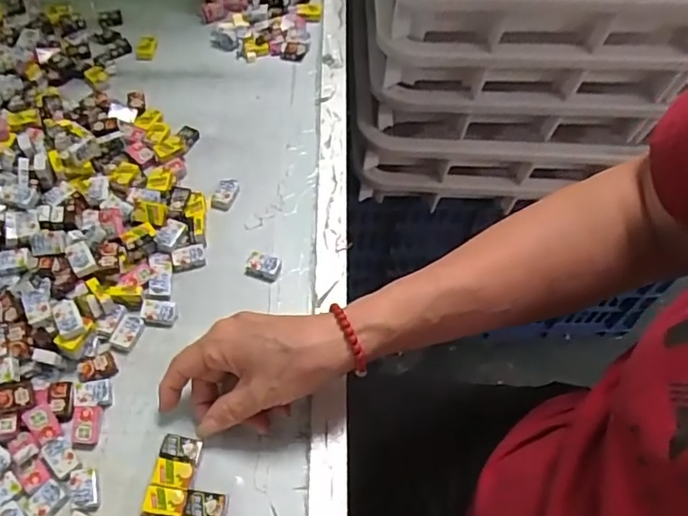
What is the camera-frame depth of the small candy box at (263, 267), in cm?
44.1
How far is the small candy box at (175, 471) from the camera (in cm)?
36.1
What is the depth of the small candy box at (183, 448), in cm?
37.3
